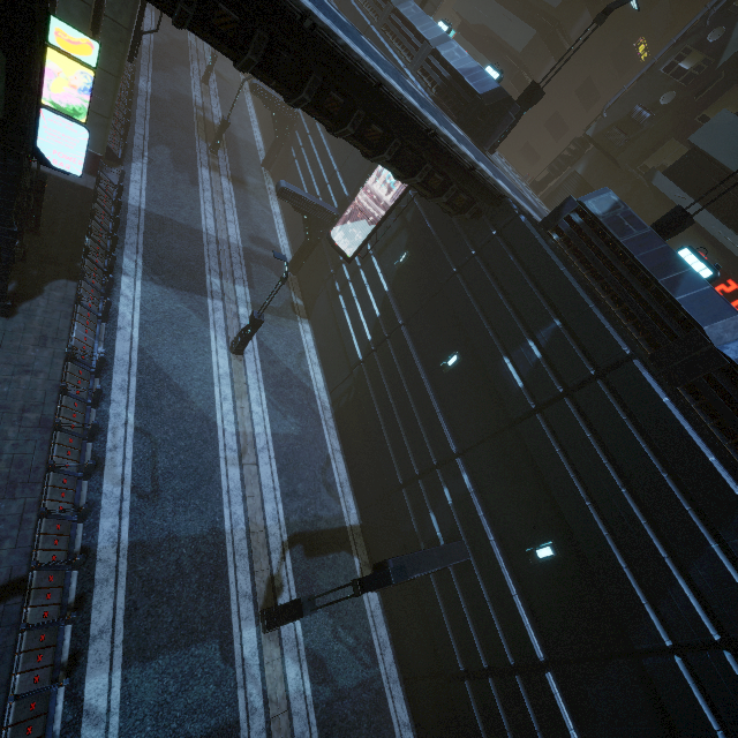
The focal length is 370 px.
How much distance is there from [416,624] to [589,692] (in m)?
5.62

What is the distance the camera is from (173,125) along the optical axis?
81.0 ft

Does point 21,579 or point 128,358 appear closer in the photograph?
point 21,579

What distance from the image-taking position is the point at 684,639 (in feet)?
25.8

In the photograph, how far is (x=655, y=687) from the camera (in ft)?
26.6

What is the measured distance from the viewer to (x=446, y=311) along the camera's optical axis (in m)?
14.3

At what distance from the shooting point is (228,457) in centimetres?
1394

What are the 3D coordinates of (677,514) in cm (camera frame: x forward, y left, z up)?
(826, -690, -326)

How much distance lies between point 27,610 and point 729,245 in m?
26.0

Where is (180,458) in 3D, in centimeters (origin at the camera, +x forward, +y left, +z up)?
(1281, 655, -310)

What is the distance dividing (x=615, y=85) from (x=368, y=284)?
1262 inches

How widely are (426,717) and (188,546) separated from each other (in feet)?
32.0

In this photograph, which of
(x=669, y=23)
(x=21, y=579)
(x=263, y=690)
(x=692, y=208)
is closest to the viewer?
(x=21, y=579)

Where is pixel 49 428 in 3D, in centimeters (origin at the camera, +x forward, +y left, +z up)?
(1096, 951, -176)

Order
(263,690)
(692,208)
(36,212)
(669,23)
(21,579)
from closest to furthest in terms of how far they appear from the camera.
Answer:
(21,579), (263,690), (36,212), (692,208), (669,23)

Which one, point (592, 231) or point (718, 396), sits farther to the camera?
point (592, 231)

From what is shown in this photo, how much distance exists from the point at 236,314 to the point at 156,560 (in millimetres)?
11315

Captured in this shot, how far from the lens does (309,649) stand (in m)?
11.9

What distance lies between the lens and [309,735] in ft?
35.1

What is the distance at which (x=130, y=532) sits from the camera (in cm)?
1077

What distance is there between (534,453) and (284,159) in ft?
91.7

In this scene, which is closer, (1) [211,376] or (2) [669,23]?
(1) [211,376]

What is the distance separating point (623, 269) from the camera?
1022cm
